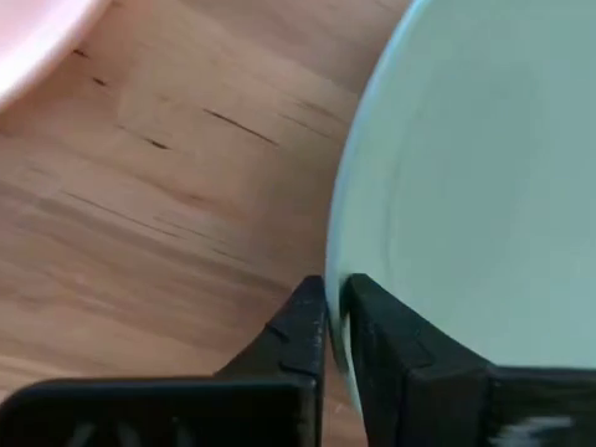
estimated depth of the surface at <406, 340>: 7cm
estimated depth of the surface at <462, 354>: 6cm
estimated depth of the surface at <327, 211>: 12cm
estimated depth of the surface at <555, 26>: 11cm
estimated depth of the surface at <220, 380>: 4cm
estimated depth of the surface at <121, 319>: 12cm
